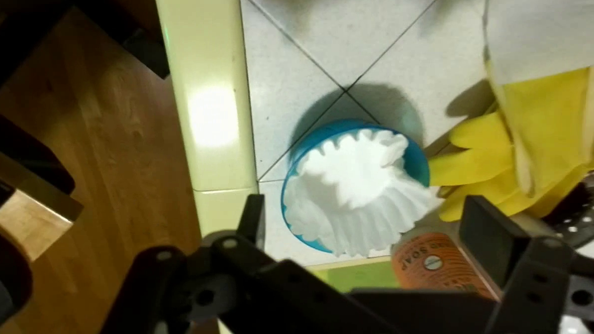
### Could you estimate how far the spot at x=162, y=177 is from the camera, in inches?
Estimated at 51.6 inches.

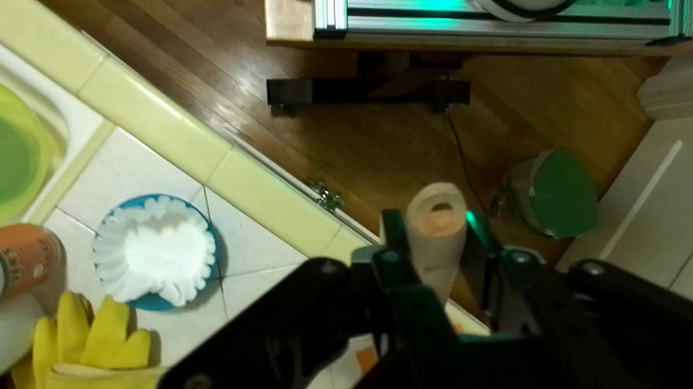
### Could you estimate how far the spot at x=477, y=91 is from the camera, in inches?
Estimated at 58.0 inches.

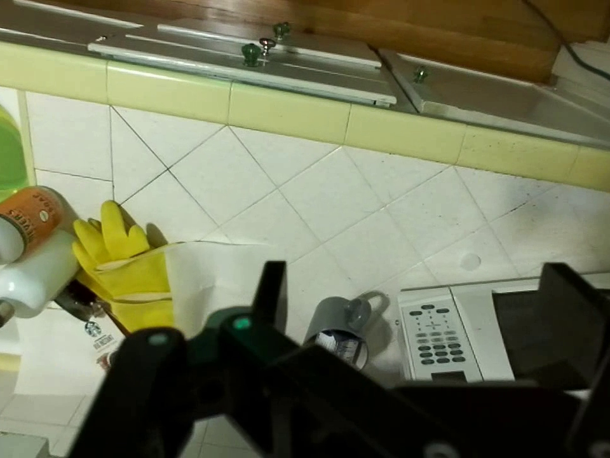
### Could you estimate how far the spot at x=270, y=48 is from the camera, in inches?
Estimated at 33.1 inches.

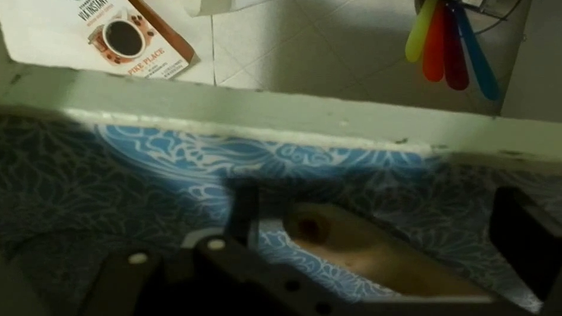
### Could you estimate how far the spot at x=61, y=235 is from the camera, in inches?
Estimated at 7.4 inches.

